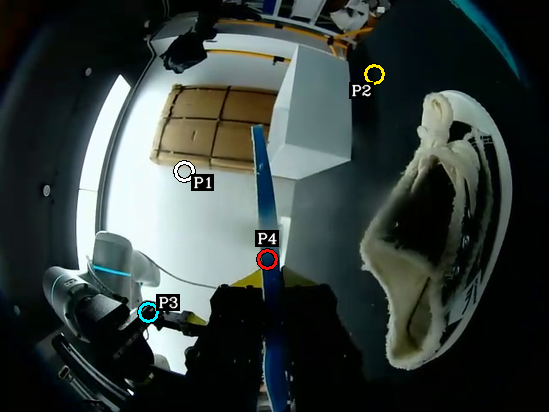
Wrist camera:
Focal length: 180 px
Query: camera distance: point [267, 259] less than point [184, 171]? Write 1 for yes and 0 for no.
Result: 1
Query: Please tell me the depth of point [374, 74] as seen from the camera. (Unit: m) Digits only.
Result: 0.247
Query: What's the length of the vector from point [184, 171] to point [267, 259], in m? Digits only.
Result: 1.638
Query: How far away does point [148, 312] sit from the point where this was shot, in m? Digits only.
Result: 0.147
